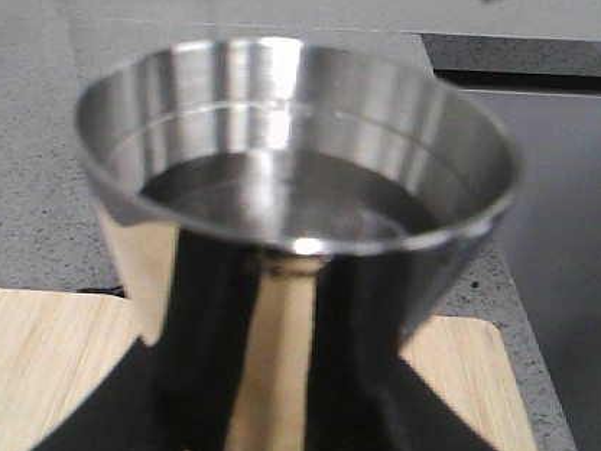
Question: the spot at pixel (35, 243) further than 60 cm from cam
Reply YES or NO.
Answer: NO

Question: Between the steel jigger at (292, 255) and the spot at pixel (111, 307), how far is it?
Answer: 27.7 cm

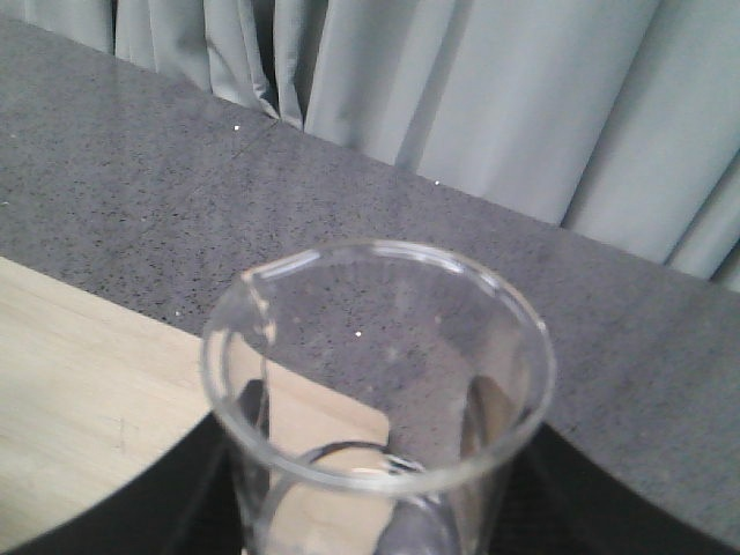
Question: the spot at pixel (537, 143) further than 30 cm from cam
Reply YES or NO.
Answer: YES

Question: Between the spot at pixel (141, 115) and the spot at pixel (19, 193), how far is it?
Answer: 16.7 cm

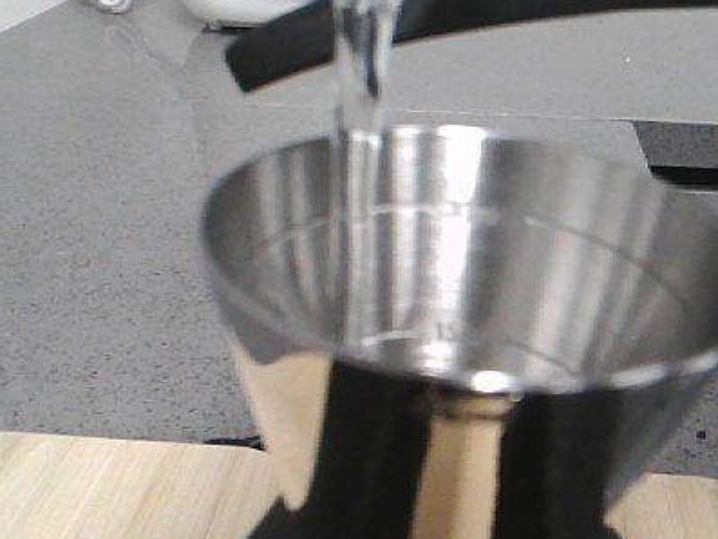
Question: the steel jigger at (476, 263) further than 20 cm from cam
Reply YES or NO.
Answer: NO

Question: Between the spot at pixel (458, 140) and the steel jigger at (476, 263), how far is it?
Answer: 1.6 cm

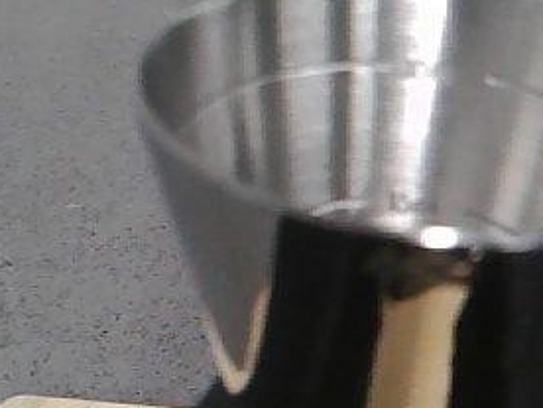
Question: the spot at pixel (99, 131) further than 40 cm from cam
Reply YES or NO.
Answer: YES

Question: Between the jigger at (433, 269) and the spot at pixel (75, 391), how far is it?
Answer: 38.9 cm

